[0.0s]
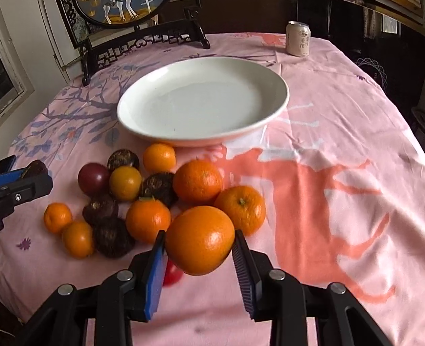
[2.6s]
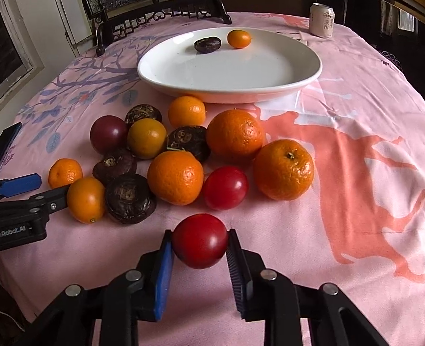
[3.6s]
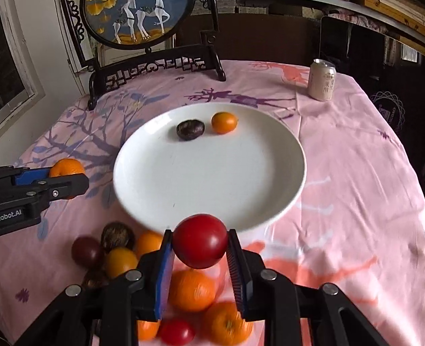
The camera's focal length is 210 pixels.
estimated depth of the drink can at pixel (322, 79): 38.5 cm
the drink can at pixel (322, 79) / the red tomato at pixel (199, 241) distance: 45.1 cm
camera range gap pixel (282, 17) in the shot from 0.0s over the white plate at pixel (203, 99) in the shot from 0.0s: 58.1 cm
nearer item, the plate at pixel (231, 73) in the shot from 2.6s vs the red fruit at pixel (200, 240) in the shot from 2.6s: the red fruit
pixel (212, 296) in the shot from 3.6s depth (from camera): 15.6 cm
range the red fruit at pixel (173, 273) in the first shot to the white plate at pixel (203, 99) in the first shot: 25.9 cm
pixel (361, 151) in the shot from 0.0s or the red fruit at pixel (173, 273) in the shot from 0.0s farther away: pixel (361, 151) in the shot from 0.0s
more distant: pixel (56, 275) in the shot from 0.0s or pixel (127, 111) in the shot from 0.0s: pixel (127, 111) in the shot from 0.0s
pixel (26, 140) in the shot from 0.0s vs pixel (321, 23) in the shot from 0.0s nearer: pixel (26, 140) in the shot from 0.0s
